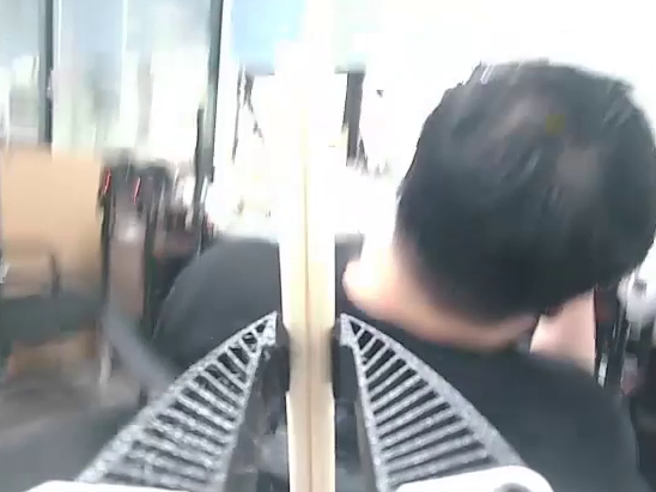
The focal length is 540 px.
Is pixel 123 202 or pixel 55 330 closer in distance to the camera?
pixel 55 330

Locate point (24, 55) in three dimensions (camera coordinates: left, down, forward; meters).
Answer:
(1.568, -0.985, 2.837)

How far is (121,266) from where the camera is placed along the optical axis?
8.062 feet

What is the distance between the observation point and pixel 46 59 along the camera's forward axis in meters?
2.882

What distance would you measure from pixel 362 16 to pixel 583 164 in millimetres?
2114

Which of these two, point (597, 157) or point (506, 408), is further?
point (506, 408)

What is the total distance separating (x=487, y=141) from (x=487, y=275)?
9.3 centimetres

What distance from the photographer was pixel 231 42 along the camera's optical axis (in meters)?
2.752

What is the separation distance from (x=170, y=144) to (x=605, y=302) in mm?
2398

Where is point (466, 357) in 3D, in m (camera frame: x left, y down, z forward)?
(-0.119, 0.095, 0.466)

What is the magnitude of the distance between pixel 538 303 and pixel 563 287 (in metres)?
0.022

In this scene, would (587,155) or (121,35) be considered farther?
(121,35)

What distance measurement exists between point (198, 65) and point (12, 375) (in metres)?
1.682

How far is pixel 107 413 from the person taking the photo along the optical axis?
0.652 m

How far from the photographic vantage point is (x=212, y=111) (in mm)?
2522

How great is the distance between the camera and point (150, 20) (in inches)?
115.29

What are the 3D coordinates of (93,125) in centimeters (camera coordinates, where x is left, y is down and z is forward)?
(125.9, -65.2, 295.6)

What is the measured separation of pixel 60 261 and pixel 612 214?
2.309 meters

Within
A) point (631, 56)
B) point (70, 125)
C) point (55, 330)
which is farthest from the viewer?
point (70, 125)

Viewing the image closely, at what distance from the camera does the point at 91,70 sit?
9.669ft

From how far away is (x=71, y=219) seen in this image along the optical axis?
229.0 centimetres

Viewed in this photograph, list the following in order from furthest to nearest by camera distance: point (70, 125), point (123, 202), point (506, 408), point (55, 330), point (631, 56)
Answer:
point (70, 125)
point (123, 202)
point (55, 330)
point (631, 56)
point (506, 408)

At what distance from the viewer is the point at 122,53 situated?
2.962 metres
